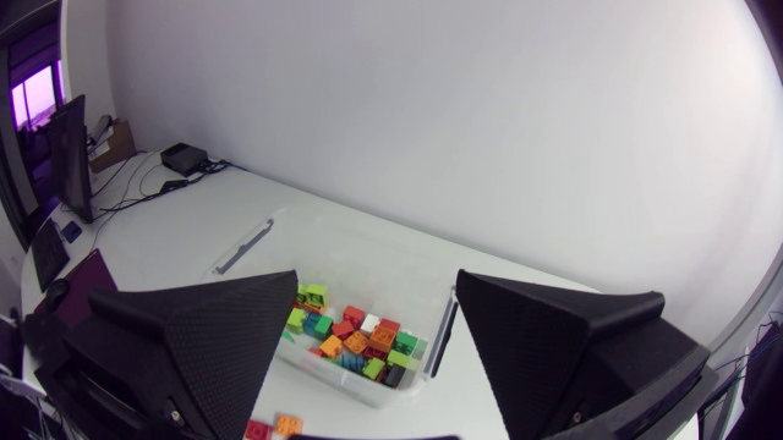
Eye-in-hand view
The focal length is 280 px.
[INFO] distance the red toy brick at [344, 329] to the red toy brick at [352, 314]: 0.032 m.
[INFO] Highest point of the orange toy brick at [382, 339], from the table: 0.048 m.
